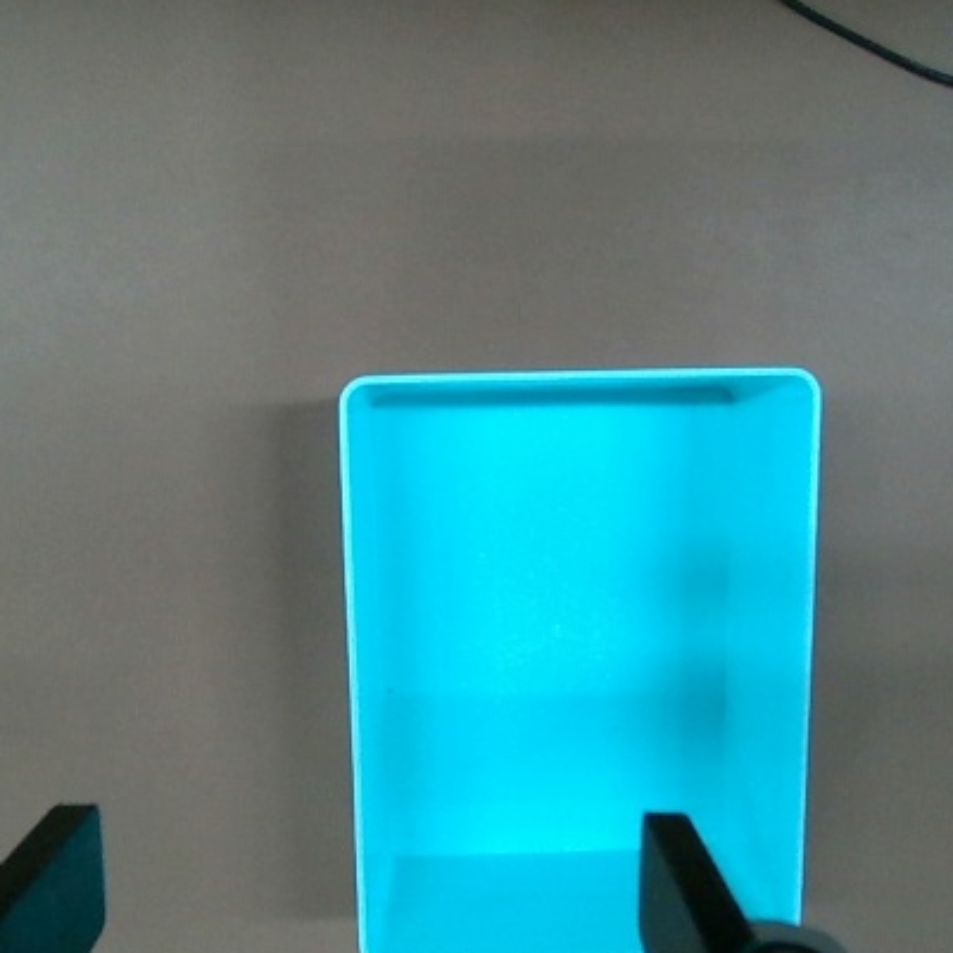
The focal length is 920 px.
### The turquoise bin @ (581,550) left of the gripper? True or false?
False

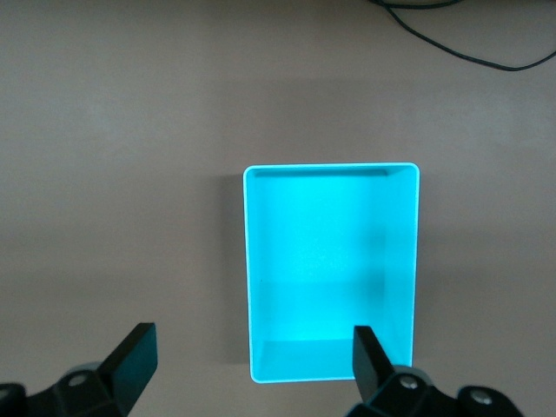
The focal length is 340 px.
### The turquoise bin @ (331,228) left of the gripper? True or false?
False

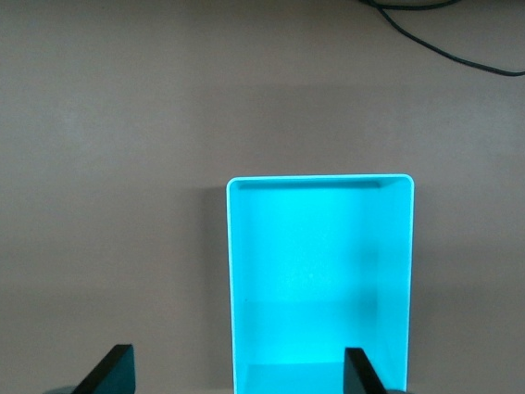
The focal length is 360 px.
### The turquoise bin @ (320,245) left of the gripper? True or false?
False

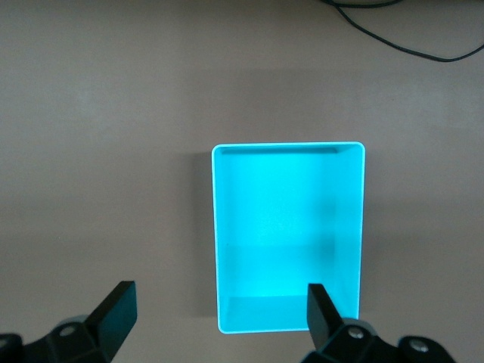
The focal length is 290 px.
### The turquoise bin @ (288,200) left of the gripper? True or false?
False

